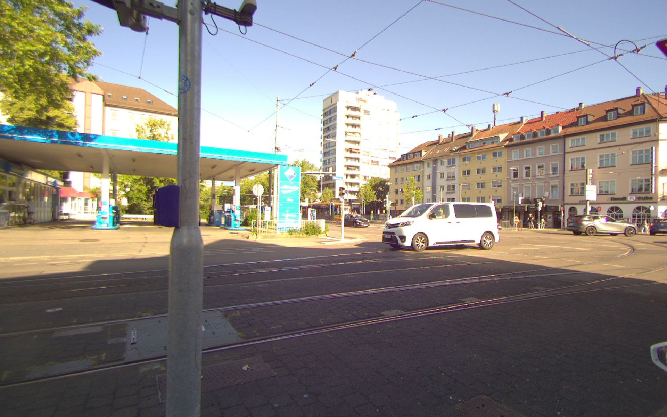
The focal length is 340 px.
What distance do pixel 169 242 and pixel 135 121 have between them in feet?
144

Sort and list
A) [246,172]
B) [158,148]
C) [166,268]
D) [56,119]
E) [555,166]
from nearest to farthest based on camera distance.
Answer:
[166,268] → [158,148] → [246,172] → [56,119] → [555,166]

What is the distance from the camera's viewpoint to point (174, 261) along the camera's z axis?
9221mm

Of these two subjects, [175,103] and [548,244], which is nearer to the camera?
[175,103]

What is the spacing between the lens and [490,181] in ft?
217

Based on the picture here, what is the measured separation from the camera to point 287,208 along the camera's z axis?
19.9m

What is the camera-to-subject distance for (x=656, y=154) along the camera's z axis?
4492 cm

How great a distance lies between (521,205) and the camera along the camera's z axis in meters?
59.3

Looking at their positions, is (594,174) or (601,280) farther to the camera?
(594,174)

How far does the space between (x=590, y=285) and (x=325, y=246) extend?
29.2 ft

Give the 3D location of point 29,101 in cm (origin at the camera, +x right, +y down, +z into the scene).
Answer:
(-1402, -480, 1564)

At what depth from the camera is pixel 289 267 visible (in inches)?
319

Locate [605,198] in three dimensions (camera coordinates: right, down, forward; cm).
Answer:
(3921, -172, 4977)

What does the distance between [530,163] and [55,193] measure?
224 ft

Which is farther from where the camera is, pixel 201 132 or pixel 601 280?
pixel 601 280

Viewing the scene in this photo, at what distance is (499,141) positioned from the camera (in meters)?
64.0

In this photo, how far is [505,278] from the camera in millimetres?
7260

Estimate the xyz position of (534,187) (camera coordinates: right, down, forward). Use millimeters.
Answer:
(34201, -3976, 58823)

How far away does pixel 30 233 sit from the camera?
609 inches

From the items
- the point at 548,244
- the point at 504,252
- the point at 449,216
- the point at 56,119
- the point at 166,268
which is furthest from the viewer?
the point at 56,119

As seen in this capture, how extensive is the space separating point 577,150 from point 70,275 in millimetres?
63802

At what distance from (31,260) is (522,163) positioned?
66.6m

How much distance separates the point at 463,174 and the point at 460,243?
198 feet
